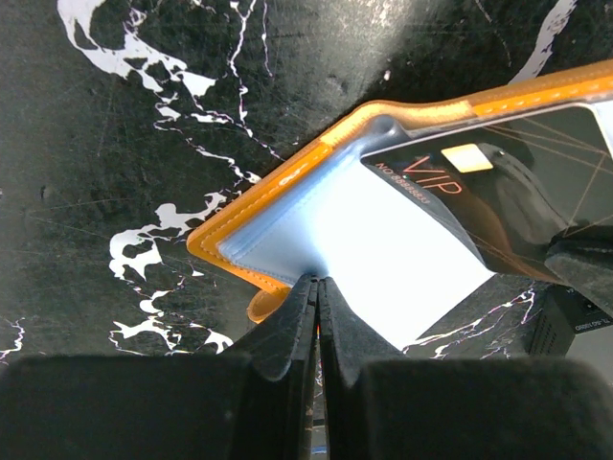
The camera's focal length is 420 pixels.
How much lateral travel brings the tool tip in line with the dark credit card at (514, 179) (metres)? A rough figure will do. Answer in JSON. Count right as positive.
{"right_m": 0.05}
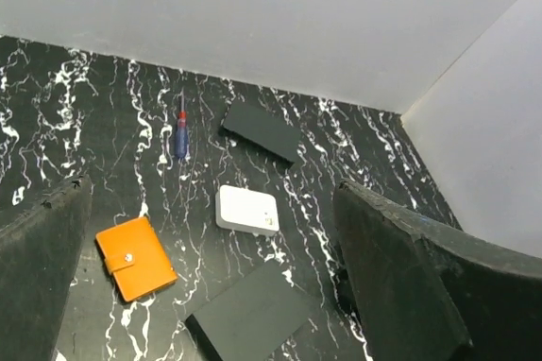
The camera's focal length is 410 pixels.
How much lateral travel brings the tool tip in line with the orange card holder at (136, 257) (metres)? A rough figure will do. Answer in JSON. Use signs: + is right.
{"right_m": -0.11}
